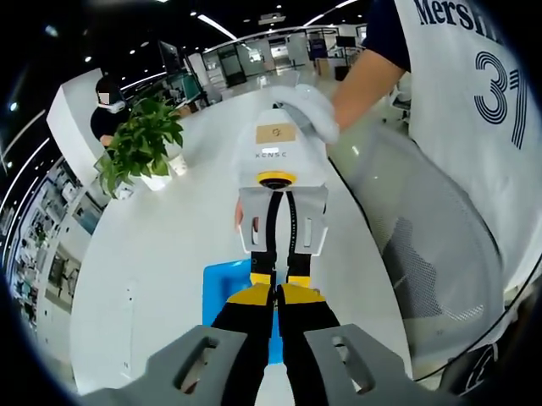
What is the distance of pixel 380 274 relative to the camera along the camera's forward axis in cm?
24.9

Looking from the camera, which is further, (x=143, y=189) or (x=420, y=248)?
(x=143, y=189)

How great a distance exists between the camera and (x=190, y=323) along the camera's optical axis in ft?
0.851

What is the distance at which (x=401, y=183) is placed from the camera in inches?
10.77

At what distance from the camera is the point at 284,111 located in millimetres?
116

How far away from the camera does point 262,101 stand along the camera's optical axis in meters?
1.051

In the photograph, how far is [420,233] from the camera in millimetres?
232

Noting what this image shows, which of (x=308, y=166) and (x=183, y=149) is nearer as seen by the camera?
(x=308, y=166)

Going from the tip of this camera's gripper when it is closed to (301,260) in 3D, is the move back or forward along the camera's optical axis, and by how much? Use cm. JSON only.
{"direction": "forward", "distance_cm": 4.2}

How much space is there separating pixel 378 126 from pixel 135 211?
83.8 centimetres

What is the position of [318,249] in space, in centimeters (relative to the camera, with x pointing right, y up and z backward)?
(4.0, -4.2, -15.7)

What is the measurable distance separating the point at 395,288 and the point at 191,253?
429 millimetres

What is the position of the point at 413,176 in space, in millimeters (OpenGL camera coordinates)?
(251, 50, -249)

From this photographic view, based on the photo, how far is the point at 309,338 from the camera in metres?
0.050

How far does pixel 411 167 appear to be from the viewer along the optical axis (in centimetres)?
25.2

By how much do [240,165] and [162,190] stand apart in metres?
0.638

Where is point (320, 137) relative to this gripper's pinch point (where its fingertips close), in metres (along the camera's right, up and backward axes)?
(0.030, 0.107, -0.004)

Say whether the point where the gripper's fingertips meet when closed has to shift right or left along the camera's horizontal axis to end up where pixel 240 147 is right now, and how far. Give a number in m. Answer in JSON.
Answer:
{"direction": "left", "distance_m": 0.025}

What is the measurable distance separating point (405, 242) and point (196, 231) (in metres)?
0.458

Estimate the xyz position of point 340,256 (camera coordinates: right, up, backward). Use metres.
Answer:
(0.118, -0.093, -0.293)

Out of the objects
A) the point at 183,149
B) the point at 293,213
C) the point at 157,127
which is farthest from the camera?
the point at 183,149

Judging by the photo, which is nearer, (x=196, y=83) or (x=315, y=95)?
(x=315, y=95)

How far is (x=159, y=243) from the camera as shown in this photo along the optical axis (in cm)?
41.6

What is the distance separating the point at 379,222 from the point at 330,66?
5.276 m

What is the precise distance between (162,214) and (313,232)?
52.4 centimetres

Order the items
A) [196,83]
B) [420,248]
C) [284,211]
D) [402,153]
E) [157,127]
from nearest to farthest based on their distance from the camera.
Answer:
[420,248] < [402,153] < [284,211] < [157,127] < [196,83]

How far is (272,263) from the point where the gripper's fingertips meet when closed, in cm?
4.9
